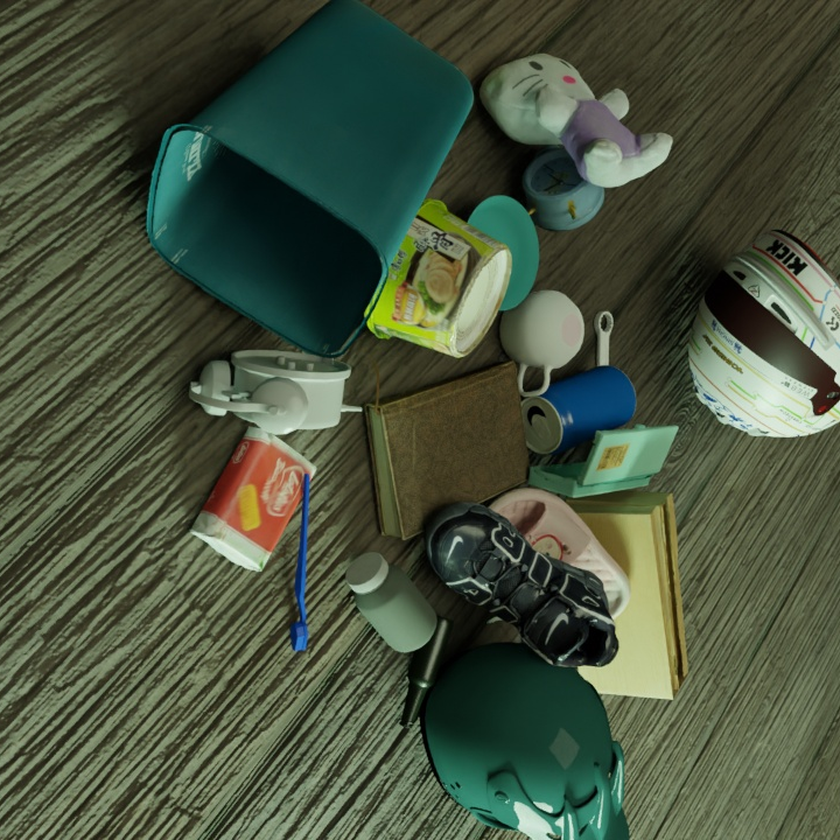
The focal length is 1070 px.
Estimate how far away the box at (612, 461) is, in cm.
126.4
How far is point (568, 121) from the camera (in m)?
1.104
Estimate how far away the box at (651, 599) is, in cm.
132.0
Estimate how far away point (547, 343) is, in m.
1.176
